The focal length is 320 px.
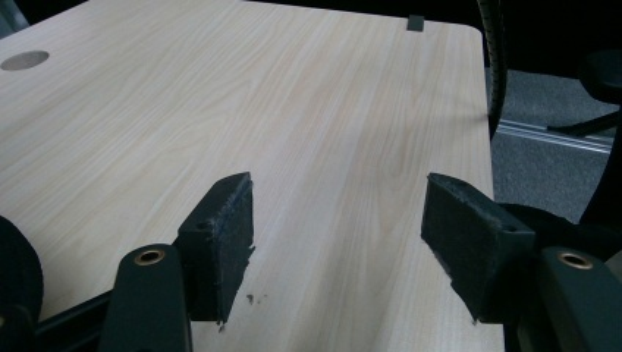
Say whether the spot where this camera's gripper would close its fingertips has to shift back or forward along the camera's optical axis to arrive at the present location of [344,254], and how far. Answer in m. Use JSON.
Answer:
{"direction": "forward", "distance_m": 0.086}

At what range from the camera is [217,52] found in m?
0.39

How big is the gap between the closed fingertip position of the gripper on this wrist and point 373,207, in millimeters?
117

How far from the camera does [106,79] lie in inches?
13.59

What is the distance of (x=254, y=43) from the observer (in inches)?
15.75

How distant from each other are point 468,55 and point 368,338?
347 mm

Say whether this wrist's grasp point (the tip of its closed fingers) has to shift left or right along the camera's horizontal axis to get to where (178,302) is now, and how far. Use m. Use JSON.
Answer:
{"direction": "left", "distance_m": 0.033}

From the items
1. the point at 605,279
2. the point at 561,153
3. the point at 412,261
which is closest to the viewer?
the point at 605,279

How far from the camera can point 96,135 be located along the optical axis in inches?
11.02

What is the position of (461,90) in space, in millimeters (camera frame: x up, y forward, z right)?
(88, 324, 154)

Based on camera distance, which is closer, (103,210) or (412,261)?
(412,261)

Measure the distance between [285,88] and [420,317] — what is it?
24.5 cm

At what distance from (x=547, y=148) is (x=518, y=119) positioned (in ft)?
0.62

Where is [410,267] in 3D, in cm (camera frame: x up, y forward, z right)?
(-5.5, 19.2, 6.0)

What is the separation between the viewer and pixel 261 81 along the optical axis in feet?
1.11

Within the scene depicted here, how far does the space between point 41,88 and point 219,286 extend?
389 millimetres

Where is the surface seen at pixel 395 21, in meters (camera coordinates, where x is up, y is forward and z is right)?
(0.217, 0.442, 0.117)

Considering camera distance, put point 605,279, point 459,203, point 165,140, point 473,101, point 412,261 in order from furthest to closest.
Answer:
point 473,101 > point 165,140 > point 412,261 > point 459,203 > point 605,279

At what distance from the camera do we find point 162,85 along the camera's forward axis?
335mm

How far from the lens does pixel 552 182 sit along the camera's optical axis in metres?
1.11

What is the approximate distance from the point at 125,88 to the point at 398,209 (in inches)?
11.87

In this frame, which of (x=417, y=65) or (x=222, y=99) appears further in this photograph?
(x=417, y=65)

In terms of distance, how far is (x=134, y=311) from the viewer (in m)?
0.05

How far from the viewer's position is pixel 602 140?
125.2 centimetres

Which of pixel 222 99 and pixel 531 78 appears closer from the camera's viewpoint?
pixel 222 99

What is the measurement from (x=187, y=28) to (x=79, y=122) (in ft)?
0.69

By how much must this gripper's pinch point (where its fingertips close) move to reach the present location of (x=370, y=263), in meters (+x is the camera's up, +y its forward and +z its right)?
(-0.046, 0.082, 0.027)
